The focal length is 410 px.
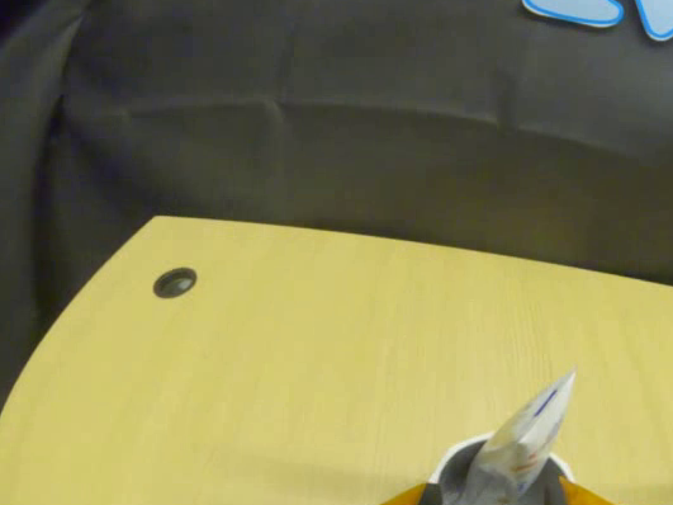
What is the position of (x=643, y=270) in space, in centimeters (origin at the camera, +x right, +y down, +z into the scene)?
(46.1, 1.8, 48.2)

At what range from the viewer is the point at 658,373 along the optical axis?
31.5 centimetres

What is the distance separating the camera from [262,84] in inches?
20.95

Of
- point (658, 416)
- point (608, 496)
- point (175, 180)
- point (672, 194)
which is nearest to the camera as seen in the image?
point (608, 496)

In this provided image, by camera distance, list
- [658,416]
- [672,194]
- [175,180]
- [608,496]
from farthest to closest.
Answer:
1. [175,180]
2. [672,194]
3. [658,416]
4. [608,496]

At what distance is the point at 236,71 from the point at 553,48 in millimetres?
428

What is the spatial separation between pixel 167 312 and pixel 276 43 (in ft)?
1.336

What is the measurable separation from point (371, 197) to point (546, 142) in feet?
0.831

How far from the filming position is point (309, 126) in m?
0.546

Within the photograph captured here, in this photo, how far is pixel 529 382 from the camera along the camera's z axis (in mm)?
329

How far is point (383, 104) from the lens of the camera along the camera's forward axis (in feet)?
1.641

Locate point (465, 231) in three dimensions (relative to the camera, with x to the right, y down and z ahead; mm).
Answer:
(183, -36, 554)

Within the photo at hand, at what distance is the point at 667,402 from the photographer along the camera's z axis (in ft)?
0.911

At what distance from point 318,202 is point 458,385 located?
37.3 cm

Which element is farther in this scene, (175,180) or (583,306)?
(175,180)

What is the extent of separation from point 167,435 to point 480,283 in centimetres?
40.2

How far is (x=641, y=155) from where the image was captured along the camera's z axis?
40.4 cm

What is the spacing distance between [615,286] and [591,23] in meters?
0.425

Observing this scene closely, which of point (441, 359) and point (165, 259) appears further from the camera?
point (165, 259)

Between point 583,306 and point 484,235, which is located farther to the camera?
point 484,235

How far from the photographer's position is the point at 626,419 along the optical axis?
0.891ft

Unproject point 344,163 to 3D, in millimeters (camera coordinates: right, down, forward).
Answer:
(3, -141, 558)

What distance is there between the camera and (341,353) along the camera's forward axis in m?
0.377
